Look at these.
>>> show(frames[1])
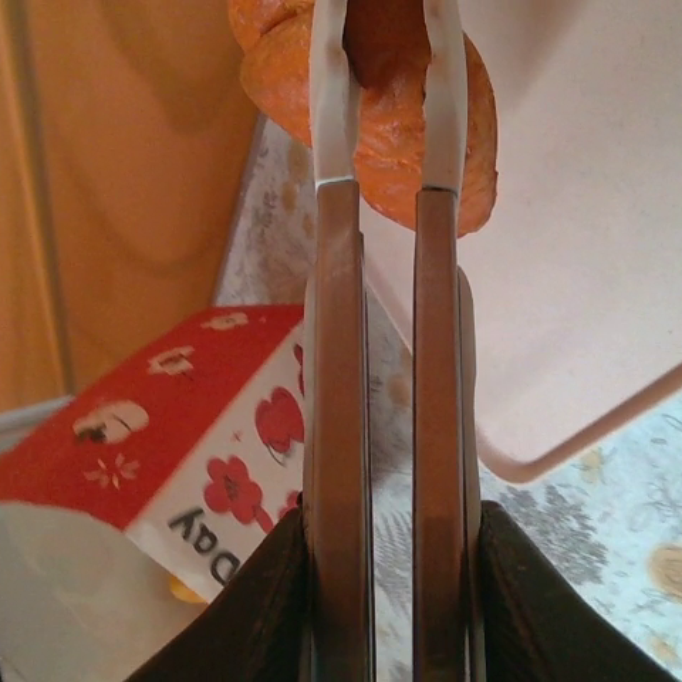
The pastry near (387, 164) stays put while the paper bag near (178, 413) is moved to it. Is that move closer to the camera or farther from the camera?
closer

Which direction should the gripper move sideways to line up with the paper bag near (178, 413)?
left

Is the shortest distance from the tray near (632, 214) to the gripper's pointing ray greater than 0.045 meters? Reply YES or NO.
YES.

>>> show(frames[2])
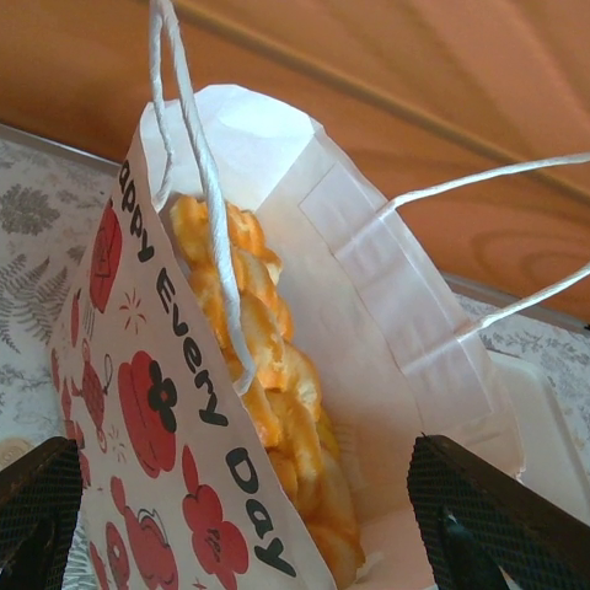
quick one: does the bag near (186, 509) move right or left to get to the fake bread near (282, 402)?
right

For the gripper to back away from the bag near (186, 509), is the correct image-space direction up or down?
up

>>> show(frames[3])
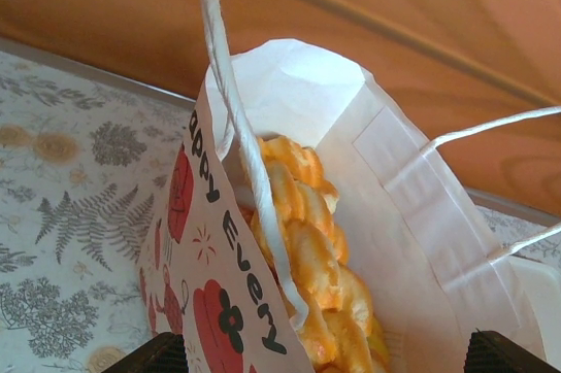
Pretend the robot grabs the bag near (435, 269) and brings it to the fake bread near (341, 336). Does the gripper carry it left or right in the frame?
left

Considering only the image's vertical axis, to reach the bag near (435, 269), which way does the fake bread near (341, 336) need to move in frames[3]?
up

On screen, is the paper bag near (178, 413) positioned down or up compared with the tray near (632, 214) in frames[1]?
down

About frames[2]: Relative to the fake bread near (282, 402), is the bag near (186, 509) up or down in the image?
down

